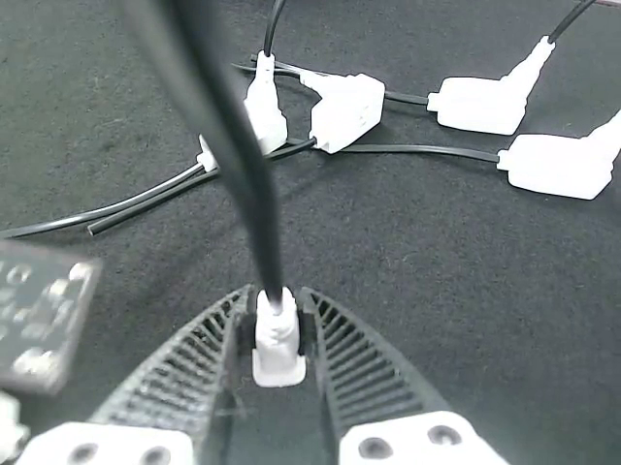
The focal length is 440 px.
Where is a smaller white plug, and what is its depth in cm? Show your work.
Location: (276, 347)
Endpoints: (254, 337), (299, 337)
Span in the image = 299 - 254 = 45 px
Physical span ≈ 1.2 cm
Depth = focal length · physical span / span in the image = 440 · 1.2 / 45 = 11.7 cm
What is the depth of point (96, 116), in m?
0.294
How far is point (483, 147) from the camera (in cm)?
27.1
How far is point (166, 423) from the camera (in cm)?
8.0
